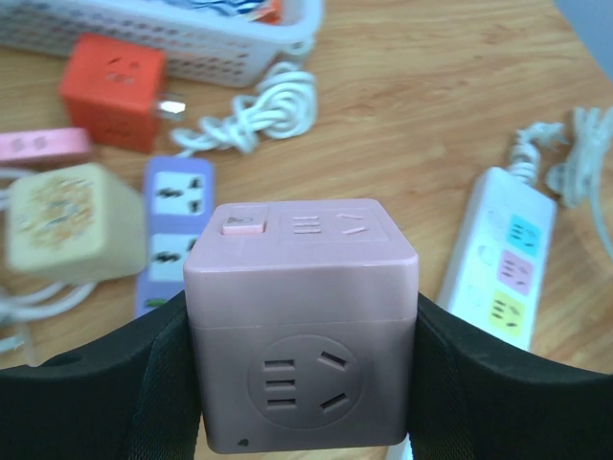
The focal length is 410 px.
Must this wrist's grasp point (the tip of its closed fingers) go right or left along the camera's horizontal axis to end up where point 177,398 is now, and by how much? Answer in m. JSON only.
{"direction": "left", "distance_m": 0.031}

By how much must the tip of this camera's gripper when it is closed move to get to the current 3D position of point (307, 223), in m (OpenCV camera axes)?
(0.001, -0.022, -0.028)

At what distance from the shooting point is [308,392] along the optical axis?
105 millimetres

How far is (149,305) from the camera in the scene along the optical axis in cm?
26.8

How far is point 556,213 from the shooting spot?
1.479ft

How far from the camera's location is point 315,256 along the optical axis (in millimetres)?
100

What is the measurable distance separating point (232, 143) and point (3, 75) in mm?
192

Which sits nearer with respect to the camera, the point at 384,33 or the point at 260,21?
the point at 260,21

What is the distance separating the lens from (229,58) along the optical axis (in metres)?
0.332

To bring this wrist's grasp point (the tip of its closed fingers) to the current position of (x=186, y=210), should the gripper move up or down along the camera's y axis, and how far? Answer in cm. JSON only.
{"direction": "up", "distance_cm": 3.4}

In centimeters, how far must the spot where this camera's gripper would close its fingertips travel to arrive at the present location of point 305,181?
23.4

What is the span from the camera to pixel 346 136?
1.338 feet

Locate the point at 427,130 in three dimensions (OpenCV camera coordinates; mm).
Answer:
(130, -106, 443)

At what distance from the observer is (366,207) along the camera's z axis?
13.3cm

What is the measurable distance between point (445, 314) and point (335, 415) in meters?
0.039

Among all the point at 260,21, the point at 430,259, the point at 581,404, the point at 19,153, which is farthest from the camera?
the point at 430,259

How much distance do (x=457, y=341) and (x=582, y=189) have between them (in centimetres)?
42.5

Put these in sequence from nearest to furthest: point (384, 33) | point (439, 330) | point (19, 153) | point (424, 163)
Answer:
point (439, 330) < point (19, 153) < point (424, 163) < point (384, 33)

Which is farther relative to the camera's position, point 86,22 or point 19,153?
point 86,22

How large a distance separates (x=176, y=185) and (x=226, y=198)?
0.051 m

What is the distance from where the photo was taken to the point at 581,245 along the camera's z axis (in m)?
0.443

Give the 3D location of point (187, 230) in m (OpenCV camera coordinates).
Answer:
(-0.085, 0.000, 0.294)

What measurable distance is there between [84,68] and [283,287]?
27.3 centimetres

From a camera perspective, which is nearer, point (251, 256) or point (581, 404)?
point (581, 404)

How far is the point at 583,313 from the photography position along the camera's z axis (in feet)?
1.336

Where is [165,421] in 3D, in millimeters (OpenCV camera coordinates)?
(-32, 43, 92)

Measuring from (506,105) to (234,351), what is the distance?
1.660ft
